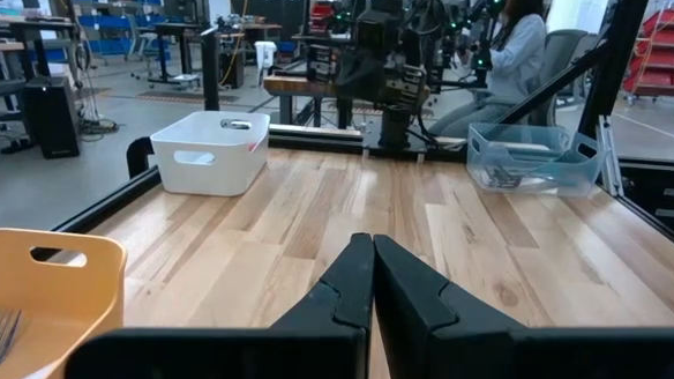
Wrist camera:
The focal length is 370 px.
Relative to the camera, is point (207, 324) farther off than point (650, 72)?
Options: No | Yes
No
I'm wondering how far point (114, 224) is from point (650, 72).
Options: 1154 cm | 302 cm | 2257 cm | 590 cm
590 cm
What's farther from the viewpoint: point (239, 257) or point (179, 75)?
Options: point (239, 257) | point (179, 75)
point (179, 75)
How much distance separates the camera from point (114, 224)?
Options: 46 cm | 67 cm
46 cm
How long would a straight line from point (105, 4) to point (239, 257) be?
Options: 494 cm | 1251 cm | 786 cm
494 cm
If I'm looking through this camera, how far away is point (105, 4)?
Options: 234 cm | 412 cm | 132 cm
412 cm
I'd like the distance from the camera to point (31, 13).
Options: 335 cm | 479 cm
335 cm
